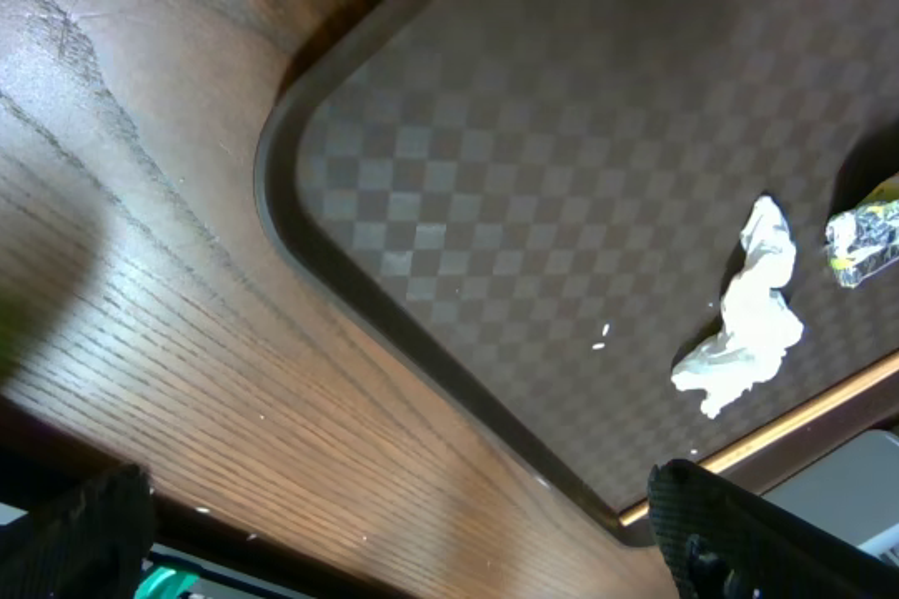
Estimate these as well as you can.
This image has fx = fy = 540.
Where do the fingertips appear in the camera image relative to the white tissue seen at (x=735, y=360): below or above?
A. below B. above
A
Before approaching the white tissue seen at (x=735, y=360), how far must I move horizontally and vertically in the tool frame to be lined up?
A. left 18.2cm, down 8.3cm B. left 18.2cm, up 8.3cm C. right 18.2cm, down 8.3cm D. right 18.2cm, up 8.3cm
C
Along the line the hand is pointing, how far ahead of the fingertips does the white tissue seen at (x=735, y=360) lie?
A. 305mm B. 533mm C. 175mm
C
